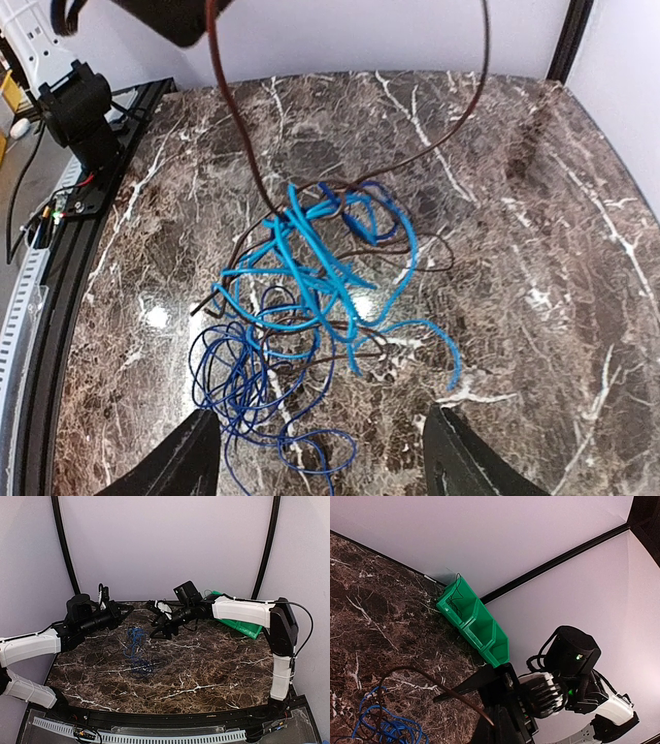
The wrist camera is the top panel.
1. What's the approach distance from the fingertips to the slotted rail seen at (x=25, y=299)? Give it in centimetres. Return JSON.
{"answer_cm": 19.3}
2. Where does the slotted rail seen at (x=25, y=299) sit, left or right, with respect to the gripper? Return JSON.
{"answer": "left"}
